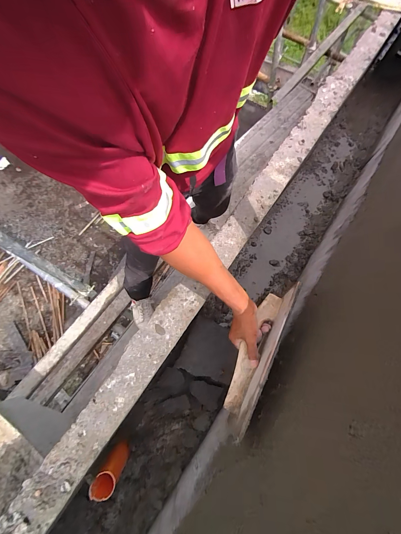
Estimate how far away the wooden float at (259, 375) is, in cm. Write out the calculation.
Endpoints: (296, 282), (238, 442)
Physical size ≈ 37.1 cm
Size in pixels = sqrt((296 - 238)^2 + (442 - 282)^2) = 170 px
Focal length ≈ 240 px
Distance = focal length * physical size / size in pixels = 240 * 37.1 / 170 = 52.4 cm
